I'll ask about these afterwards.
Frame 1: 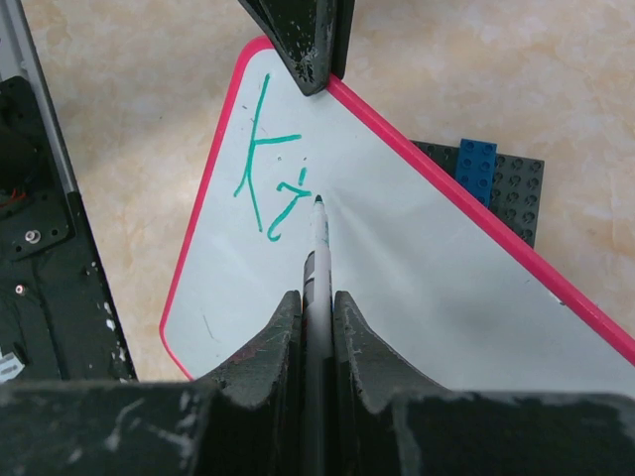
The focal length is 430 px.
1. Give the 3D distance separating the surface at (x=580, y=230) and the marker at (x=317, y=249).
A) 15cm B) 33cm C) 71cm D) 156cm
B
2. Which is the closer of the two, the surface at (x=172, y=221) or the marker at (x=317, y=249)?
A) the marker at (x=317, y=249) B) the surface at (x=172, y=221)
A
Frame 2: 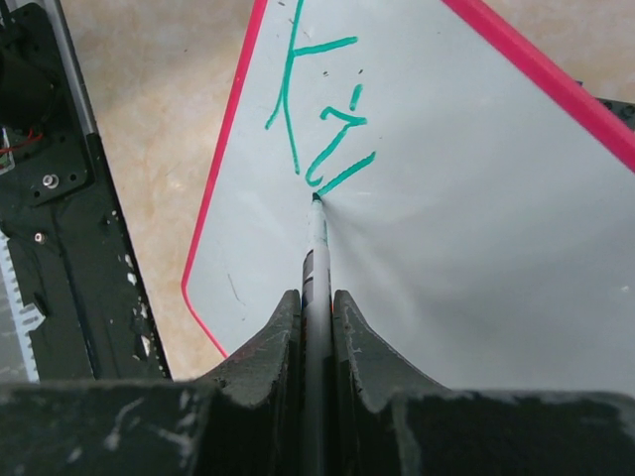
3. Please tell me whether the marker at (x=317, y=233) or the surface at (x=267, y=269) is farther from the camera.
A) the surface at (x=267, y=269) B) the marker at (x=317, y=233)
A
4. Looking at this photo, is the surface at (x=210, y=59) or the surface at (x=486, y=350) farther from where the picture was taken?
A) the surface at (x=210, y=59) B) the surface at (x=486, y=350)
A
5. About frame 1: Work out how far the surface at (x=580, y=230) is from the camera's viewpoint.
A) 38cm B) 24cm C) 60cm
A
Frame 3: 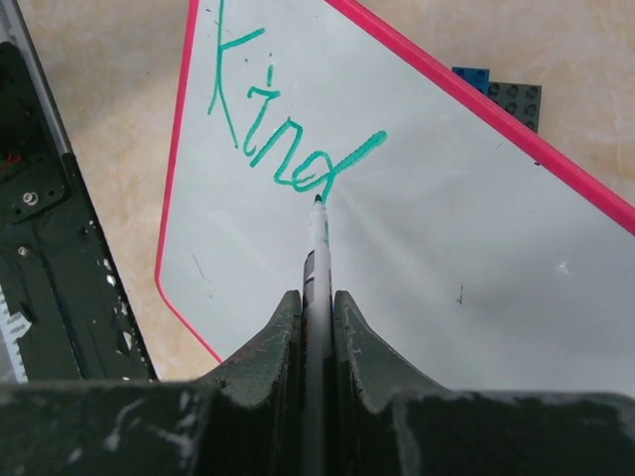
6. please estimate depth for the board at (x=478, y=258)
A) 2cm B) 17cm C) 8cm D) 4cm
B
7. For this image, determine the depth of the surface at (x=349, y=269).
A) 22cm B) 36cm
A
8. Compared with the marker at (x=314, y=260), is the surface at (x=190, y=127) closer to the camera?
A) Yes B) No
B
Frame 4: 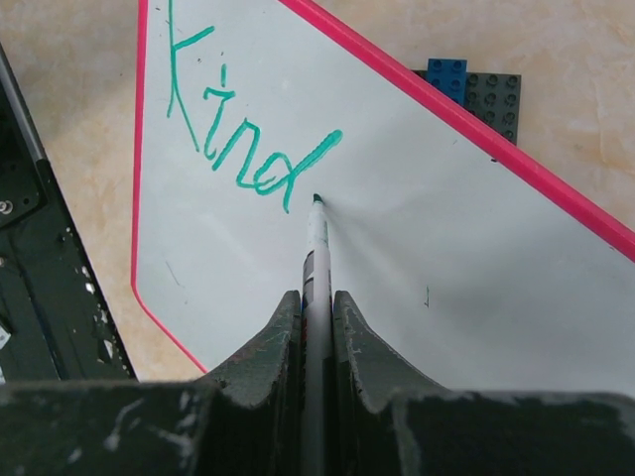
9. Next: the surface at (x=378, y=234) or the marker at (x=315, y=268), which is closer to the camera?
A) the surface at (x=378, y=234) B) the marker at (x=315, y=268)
B
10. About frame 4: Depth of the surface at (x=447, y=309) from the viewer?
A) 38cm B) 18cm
B
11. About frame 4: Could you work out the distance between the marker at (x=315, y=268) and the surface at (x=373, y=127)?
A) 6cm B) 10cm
A
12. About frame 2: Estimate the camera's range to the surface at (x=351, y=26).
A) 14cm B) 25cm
A
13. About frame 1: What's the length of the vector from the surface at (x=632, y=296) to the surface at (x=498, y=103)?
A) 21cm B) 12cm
A
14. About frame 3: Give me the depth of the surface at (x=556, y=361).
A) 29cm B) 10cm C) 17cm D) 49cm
C
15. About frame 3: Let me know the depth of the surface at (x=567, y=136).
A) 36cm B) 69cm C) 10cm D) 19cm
A
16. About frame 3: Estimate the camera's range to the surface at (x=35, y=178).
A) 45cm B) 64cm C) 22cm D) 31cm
A
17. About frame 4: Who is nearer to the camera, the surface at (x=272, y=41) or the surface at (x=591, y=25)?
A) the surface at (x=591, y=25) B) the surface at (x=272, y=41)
B
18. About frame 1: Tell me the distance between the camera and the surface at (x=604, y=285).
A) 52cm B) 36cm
B
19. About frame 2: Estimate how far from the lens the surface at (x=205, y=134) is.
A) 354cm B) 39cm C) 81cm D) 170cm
B
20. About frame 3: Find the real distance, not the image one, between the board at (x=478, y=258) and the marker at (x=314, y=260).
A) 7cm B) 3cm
A
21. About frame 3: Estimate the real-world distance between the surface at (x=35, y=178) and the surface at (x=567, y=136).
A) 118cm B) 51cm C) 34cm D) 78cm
B
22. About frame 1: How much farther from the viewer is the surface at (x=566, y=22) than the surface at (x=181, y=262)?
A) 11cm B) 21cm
A
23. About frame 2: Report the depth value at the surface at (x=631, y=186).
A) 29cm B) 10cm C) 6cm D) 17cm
B
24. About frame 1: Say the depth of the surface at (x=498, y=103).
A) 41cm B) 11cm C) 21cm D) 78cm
A
